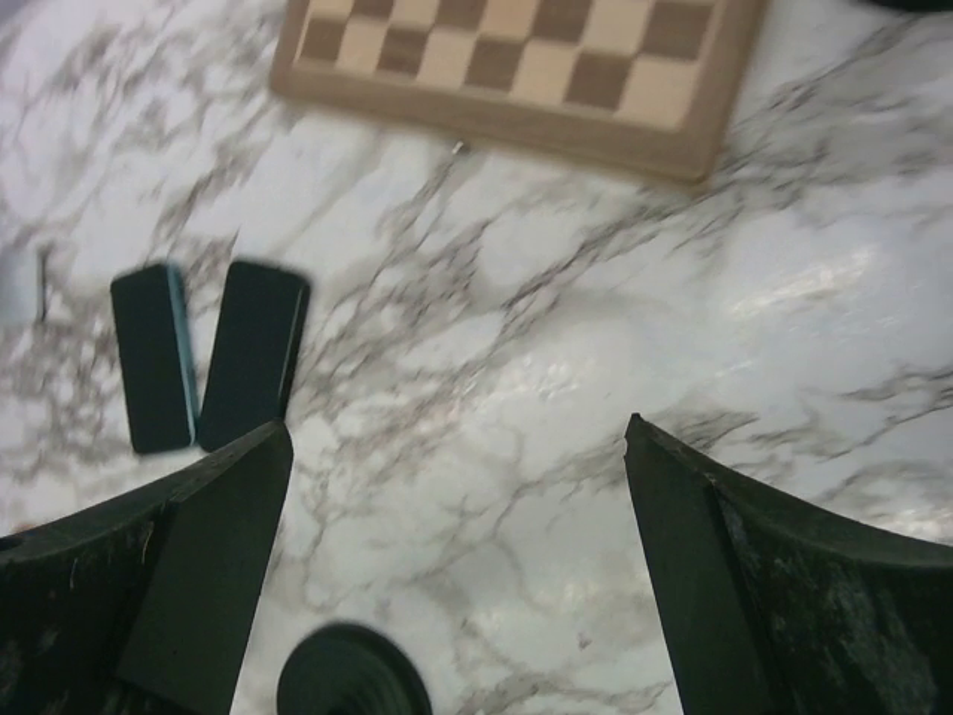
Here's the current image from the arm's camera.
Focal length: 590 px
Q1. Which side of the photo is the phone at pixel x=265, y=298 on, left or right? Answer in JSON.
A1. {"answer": "left"}

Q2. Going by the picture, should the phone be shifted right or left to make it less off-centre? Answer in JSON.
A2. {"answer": "right"}

